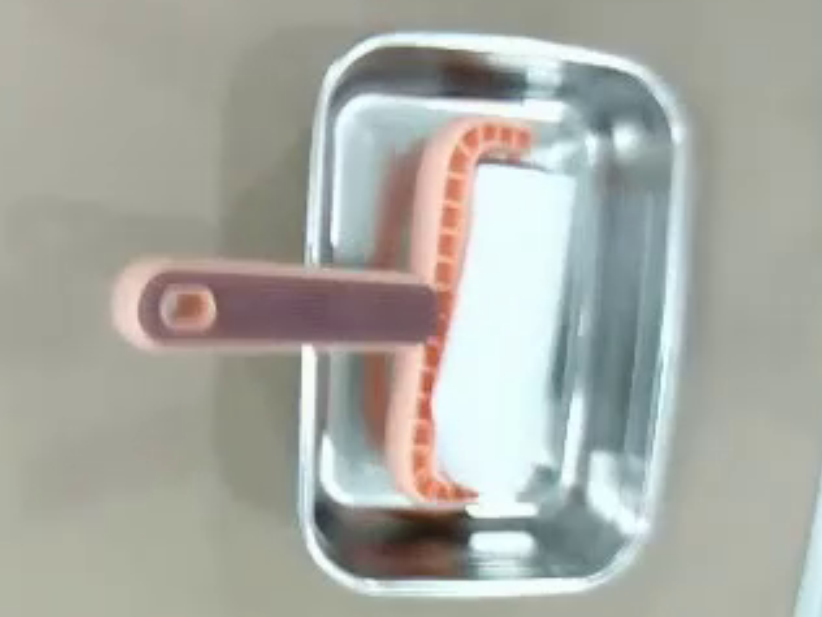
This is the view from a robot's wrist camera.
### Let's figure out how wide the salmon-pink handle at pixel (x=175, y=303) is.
I'd estimate 23 mm.

